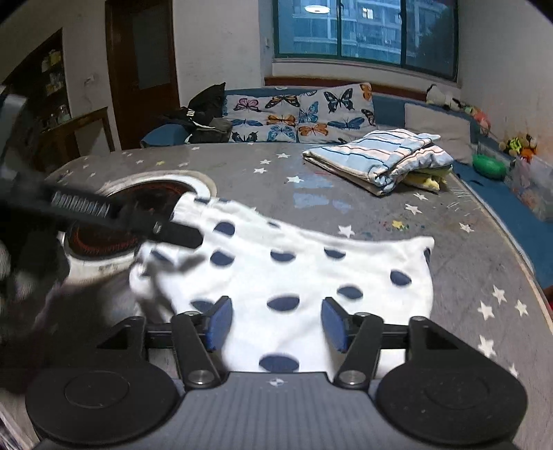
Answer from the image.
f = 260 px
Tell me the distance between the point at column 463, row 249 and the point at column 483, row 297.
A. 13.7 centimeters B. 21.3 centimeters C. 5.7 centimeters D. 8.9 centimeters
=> D
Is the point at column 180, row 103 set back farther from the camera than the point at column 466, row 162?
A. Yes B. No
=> A
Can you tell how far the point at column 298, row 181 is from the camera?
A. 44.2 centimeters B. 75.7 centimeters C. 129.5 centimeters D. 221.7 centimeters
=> A
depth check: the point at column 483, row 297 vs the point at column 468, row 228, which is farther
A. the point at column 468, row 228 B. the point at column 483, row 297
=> A
